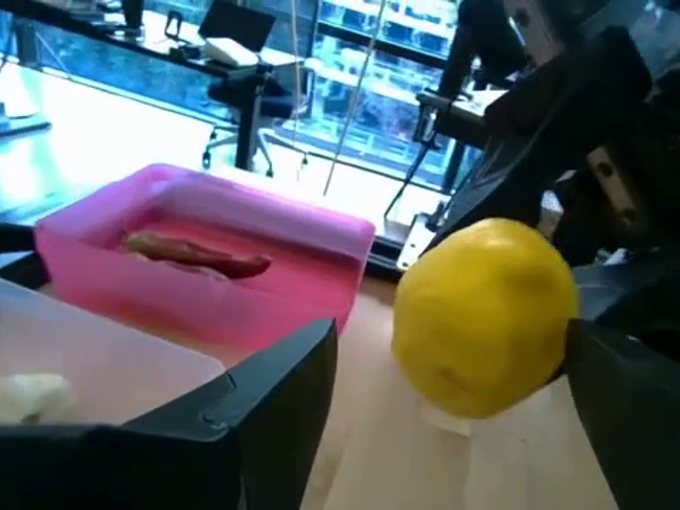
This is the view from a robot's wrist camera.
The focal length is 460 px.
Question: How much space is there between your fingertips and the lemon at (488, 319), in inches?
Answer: 0.4 in away.

